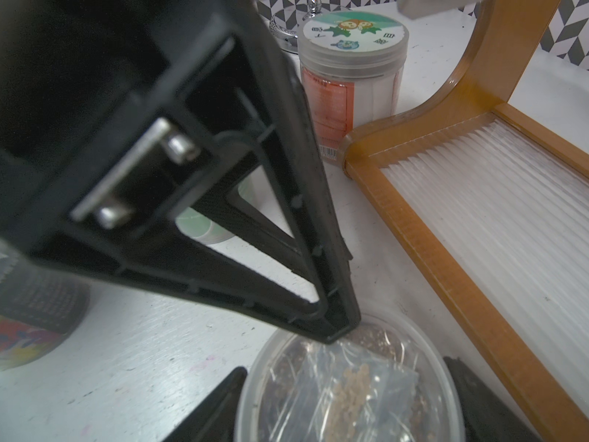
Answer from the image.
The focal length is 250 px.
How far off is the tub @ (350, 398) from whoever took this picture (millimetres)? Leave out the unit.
84
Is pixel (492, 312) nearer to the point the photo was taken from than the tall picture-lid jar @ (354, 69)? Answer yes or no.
Yes.
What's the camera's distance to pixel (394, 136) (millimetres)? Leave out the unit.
208
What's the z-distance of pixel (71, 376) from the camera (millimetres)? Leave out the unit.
150
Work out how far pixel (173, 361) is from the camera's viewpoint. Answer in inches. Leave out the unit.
5.8
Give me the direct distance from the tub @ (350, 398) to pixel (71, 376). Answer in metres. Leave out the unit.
0.157
